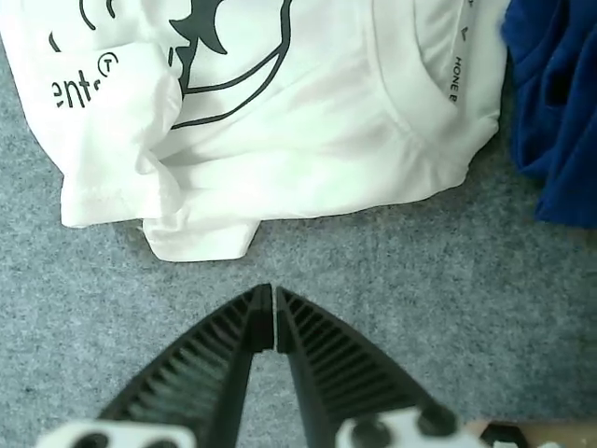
### Tell me if point 266,400 is nearer to the camera than 100 millimetres.
no

### How far does point 273,361 lie from the point of view of this shot? Roughly is fine. Say it as you would aloud.
two hundred thirty-three millimetres

### Point 347,263 vs point 394,378, which is nearer the lens?
point 394,378

### depth check: point 324,353 vs point 135,162, which is farther
point 135,162

### Could you tell me how far apart point 394,378 and point 273,361 really are? Roughly is fine. Say it as you would aloud.
one hundred fifty-three millimetres

### Give the 3D distance separating point 135,162 and point 266,400. Roughly is fine. Say it as you would aloud.
one hundred forty-seven millimetres

### From the camera, how far is point 448,186? Roughly is fine. Say it as you would aloud.
one hundred eighty-nine millimetres

### Could you tell me how far apart point 448,186 and point 347,263 really are? Roughly is fine. Say it as you would aloud.
sixty-two millimetres

